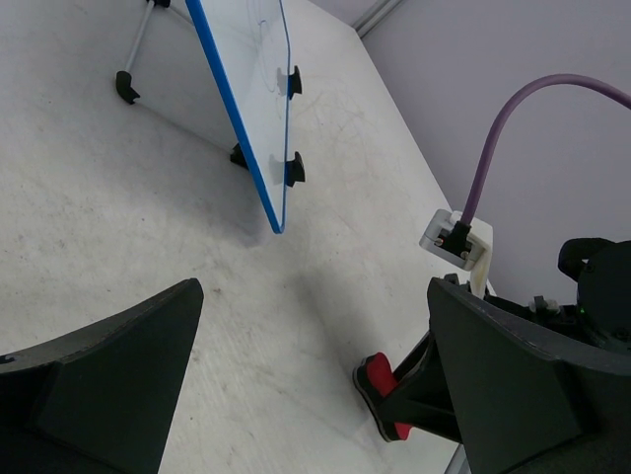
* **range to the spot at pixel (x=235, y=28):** 9.0 inches
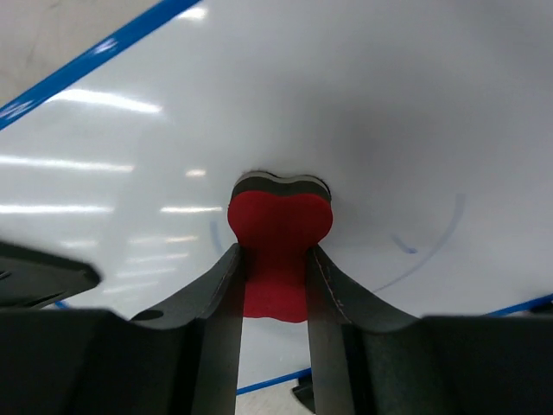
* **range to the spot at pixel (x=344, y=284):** 3.8 inches
